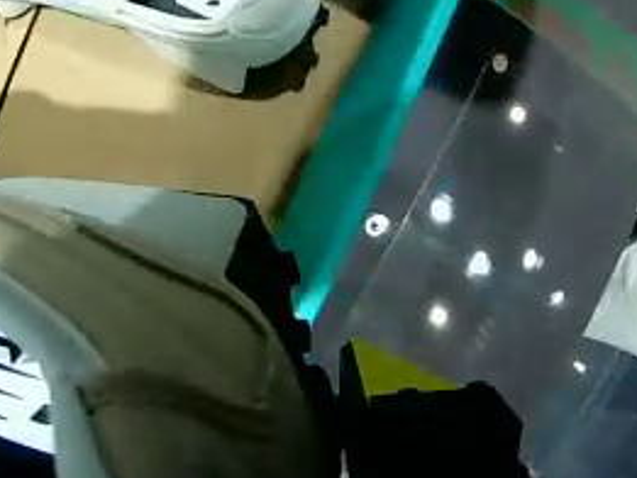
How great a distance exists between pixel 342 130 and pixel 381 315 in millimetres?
158

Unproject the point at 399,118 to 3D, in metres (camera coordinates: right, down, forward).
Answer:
(0.033, -0.049, 0.206)

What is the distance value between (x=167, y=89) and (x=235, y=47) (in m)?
0.10

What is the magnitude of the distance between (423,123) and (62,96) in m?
0.25

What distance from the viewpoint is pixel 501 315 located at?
396 mm

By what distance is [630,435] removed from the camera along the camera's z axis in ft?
5.05

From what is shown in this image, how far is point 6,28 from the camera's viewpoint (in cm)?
28.6

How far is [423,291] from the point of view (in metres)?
0.38

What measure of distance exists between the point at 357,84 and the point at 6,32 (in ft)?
0.80

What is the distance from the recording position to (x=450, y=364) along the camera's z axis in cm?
39.9

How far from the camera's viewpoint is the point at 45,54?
296 mm

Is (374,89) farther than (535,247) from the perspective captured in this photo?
No

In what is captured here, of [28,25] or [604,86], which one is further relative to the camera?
[604,86]

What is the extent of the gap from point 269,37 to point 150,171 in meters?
0.14

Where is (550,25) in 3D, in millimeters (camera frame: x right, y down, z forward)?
(180, -158, 344)

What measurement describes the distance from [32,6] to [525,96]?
36.0 cm

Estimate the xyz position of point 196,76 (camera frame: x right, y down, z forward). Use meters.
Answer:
(-0.078, -0.101, 0.309)

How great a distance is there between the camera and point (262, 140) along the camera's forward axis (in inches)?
13.02

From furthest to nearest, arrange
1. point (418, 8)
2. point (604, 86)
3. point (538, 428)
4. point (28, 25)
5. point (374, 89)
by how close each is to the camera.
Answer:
point (538, 428)
point (604, 86)
point (28, 25)
point (374, 89)
point (418, 8)

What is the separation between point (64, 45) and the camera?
29.7 cm

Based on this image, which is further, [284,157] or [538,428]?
[538,428]

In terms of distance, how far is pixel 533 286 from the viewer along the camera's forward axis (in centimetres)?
39.5

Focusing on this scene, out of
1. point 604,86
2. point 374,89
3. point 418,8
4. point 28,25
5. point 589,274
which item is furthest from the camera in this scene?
point 589,274
